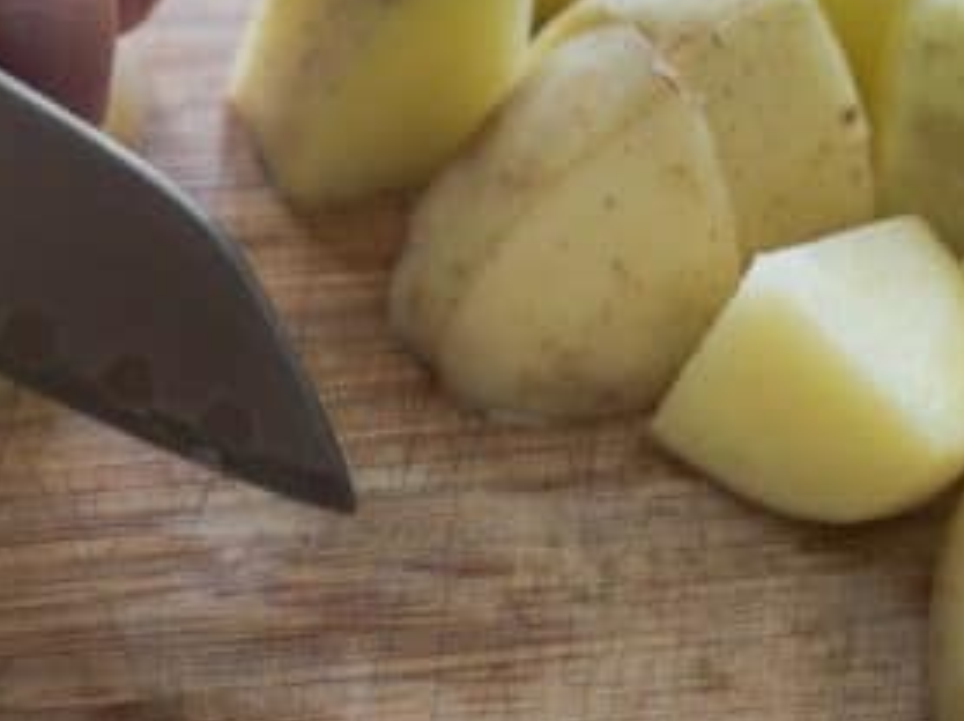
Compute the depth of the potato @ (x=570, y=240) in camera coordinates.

48.9 cm

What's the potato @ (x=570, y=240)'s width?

4.0 cm

